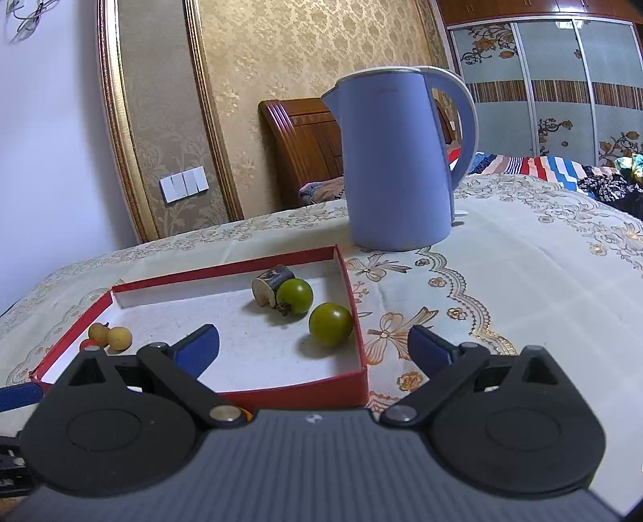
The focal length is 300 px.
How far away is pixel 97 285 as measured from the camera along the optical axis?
0.472 m

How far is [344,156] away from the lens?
15.29 inches

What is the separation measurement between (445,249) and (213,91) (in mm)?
1096

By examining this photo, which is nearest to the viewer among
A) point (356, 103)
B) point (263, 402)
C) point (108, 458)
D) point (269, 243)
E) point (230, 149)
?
point (108, 458)

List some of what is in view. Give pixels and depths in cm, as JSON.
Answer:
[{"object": "tall blue kettle", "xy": [398, 160], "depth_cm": 33.7}, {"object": "embroidered tablecloth", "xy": [502, 289], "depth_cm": 24.1}, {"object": "red-rimmed white tray", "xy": [297, 391], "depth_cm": 15.7}]

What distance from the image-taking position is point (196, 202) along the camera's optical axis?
3.374 ft

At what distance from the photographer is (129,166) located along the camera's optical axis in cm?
82.1

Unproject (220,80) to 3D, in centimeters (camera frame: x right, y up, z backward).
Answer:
(-37.9, 70.9, -103.8)

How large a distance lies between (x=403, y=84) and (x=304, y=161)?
0.957 meters

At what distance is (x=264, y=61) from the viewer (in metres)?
1.153

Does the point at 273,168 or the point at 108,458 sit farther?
the point at 273,168

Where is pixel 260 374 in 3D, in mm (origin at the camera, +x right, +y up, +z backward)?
(-40, -91, -213)

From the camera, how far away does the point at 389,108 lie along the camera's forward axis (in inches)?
12.47

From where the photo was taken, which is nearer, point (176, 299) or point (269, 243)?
point (176, 299)

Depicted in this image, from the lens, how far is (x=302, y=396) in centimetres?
16.0

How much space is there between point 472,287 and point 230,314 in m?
0.243

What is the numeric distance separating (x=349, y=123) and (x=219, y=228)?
39.4 centimetres

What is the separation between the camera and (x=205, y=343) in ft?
0.371
